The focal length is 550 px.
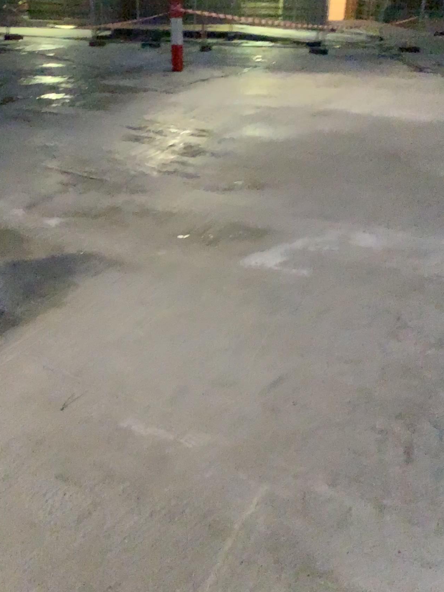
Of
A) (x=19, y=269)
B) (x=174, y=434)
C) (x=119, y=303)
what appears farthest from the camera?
(x=19, y=269)

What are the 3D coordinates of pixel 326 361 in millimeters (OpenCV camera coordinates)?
(463, 287, 2450)

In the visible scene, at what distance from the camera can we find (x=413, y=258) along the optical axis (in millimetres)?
3524

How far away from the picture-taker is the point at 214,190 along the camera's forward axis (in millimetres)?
4472

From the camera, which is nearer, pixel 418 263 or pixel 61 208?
pixel 418 263

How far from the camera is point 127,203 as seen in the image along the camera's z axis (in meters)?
4.16

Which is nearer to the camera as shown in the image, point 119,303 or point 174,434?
point 174,434

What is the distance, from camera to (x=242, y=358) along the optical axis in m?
2.44

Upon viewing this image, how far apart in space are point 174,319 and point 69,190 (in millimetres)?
2092

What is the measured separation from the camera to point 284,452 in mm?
1924

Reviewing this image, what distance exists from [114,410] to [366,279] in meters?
1.76

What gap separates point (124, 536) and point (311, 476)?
2.04 feet

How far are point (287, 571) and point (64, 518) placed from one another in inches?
26.4

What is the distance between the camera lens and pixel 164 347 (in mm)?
2491

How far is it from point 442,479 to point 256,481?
0.62 metres

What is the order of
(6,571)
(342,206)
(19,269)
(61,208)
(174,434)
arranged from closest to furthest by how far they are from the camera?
(6,571) → (174,434) → (19,269) → (61,208) → (342,206)

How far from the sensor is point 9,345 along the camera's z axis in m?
2.48

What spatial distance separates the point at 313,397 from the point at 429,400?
465 mm

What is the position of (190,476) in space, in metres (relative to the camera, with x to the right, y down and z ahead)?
(-0.10, 0.59, 1.82)

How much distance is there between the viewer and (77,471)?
1825 millimetres

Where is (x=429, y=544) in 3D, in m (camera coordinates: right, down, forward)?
(0.60, 0.72, 1.61)

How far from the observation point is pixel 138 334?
8.46ft

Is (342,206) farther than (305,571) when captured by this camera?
Yes
